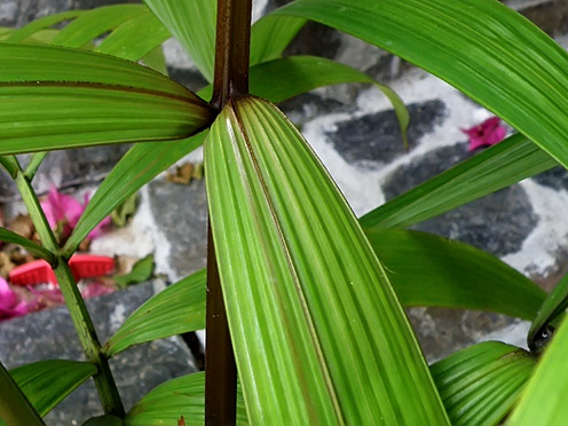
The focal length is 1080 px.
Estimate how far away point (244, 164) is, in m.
0.432
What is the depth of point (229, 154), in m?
0.437
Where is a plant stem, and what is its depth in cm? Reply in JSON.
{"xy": [73, 302], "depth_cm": 60.7}
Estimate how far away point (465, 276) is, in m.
0.530
